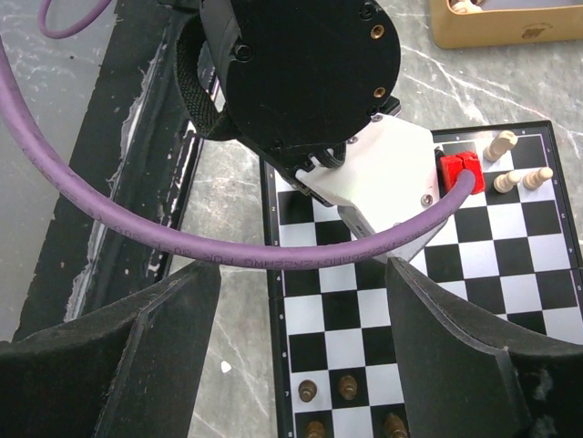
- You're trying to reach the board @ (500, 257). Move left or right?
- Right.
